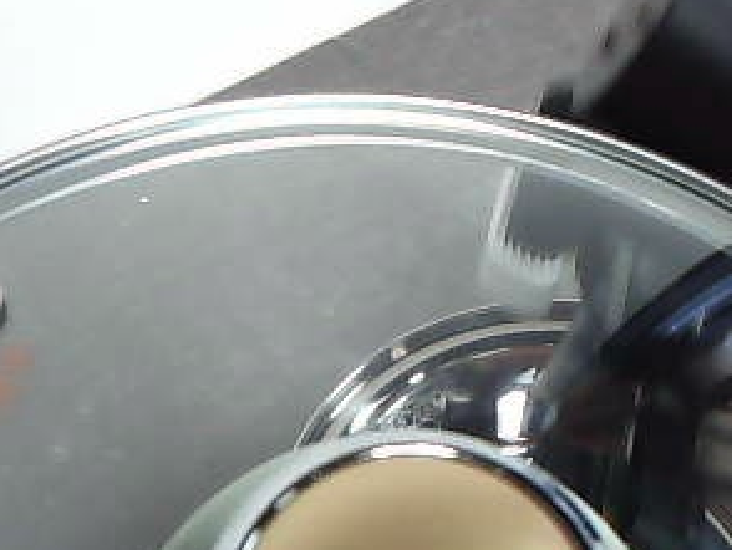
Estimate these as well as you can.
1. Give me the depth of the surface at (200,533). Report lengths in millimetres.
It's 138 mm away.
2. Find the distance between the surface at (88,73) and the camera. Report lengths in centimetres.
Around 79.3 cm.
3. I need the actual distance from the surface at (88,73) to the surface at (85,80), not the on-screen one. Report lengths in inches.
It's about 0.2 in.
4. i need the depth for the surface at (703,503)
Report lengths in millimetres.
Roughly 205 mm.
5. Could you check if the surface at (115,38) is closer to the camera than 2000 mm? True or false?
True
